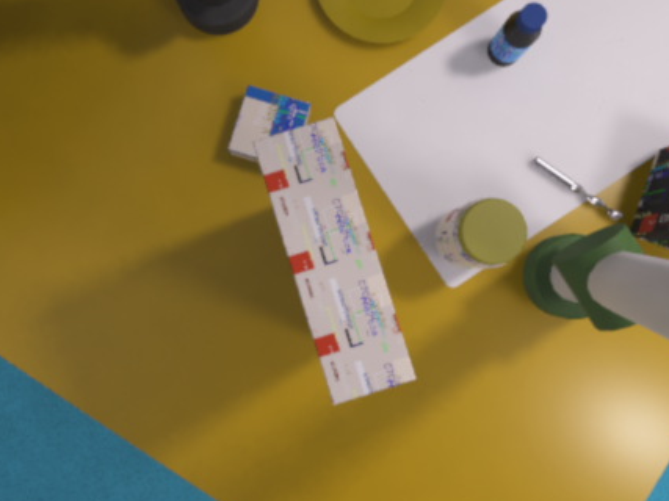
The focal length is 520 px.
| pixel (600, 282) depth estimate | 19.9 in |
| the jar near (481, 234) vs pixel (285, 157) nearer | pixel (285, 157) |
| distance camera to pixel (409, 5) | 26.5 in |
| pixel (555, 35) distance from viewpoint | 26.9 in |
| pixel (213, 224) camera distance | 25.9 in |
